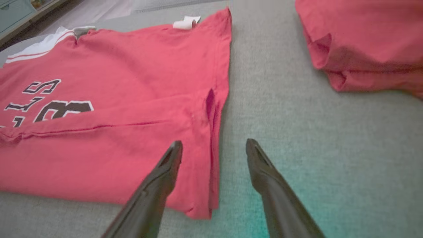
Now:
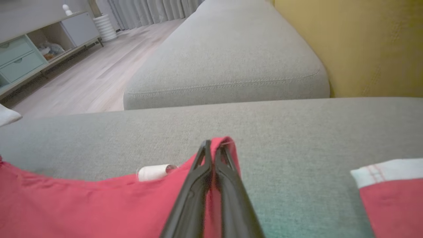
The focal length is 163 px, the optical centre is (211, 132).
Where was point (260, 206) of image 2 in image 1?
[239, 23]
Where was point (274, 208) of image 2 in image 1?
[248, 23]
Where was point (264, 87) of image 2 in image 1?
out of view
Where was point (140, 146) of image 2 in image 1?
[159, 16]
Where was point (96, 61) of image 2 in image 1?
[85, 10]
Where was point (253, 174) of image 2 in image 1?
[237, 15]
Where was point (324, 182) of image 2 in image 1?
[279, 14]
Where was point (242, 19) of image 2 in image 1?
out of view
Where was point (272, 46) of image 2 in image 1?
out of view
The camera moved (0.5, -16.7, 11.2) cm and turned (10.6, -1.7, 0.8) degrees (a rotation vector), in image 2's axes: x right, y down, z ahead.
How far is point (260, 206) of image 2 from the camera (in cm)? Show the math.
Match in image 1: (239, 23)
Lens distortion: small
With the camera's turn undone = (239, 23) rotated by (-10.6, 1.7, -0.8) degrees = (240, 61)
Parallax in y = 61 − 206 = -145 px
Pixels from centre = 61 − 132 = -71 px
Depth = (focal length × move down − pixels from centre × move ahead) / parallax = (163 × (-16.7) − (-71) × 11.2) / (-145) = (-2722.1 − (-795.2)) / (-145) = -1926.9 / (-145) = 13.3 cm
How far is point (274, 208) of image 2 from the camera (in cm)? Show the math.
Match in image 1: (248, 23)
Lens distortion: small
With the camera's turn undone = (248, 23) rotated by (-10.6, 1.7, -0.8) degrees = (248, 61)
Parallax in y = 61 − 208 = -147 px
Pixels from centre = 61 − 132 = -71 px
Depth = (focal length × move down − pixels from centre × move ahead) / parallax = (163 × (-16.7) − (-71) × 11.2) / (-147) = (-2722.1 − (-795.2)) / (-147) = -1926.9 / (-147) = 13.1 cm
